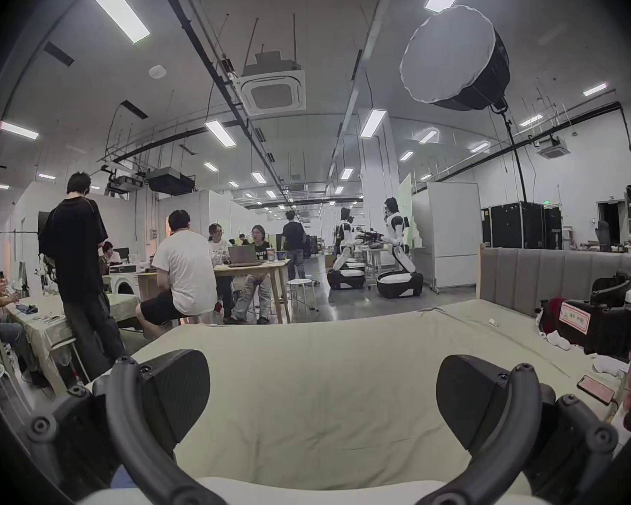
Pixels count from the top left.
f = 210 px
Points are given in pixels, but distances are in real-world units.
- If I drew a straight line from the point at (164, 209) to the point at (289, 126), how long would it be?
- 5.39 metres.
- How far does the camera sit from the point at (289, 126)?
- 6.28 metres.
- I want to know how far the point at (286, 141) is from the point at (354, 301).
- 6.59 metres.
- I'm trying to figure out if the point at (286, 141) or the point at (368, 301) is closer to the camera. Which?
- The point at (368, 301).
